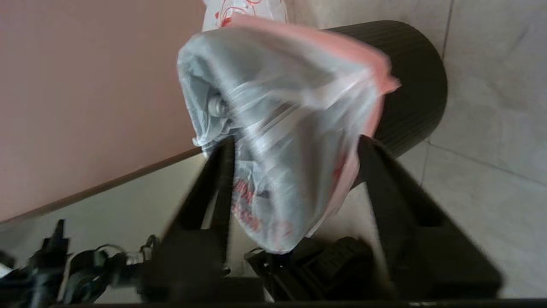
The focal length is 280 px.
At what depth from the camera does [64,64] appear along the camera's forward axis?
62.2 centimetres

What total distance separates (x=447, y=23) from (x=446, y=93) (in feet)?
0.272

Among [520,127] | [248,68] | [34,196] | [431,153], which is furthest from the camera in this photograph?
[34,196]

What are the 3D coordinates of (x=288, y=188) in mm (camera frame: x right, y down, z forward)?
(12, 28, 228)

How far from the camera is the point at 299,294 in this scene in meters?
0.533

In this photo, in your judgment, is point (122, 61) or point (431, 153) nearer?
point (431, 153)

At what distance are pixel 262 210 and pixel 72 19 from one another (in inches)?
24.84

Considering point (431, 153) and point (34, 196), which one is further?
point (34, 196)

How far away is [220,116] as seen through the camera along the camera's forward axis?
0.411 meters

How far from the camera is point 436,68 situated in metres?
0.331

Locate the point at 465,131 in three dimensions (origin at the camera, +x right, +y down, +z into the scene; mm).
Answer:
(244, -30, 345)

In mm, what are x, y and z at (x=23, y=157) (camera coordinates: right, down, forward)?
(-595, 6, 645)

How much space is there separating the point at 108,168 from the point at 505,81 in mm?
854

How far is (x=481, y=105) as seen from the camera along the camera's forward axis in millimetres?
316

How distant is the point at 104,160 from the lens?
2.433 ft

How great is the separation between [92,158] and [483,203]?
0.849 m

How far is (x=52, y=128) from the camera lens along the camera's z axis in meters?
0.655

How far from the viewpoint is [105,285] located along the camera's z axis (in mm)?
674

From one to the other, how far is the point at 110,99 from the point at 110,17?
191 mm

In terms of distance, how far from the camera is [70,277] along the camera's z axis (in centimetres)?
62.8

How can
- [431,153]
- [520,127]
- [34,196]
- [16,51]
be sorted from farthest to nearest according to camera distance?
[34,196] > [16,51] > [431,153] > [520,127]

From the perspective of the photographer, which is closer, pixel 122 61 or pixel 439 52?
pixel 439 52

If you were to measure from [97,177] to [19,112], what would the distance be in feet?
0.746
